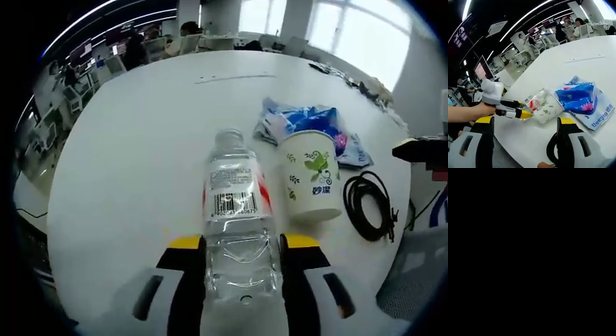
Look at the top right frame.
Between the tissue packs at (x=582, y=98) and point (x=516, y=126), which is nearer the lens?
tissue packs at (x=582, y=98)
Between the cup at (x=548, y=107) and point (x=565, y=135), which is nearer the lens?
point (x=565, y=135)
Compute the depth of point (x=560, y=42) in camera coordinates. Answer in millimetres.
1893
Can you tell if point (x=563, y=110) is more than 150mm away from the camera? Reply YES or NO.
YES
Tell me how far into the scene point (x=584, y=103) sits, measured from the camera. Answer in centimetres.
17.3
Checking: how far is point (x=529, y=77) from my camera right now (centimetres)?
60.2
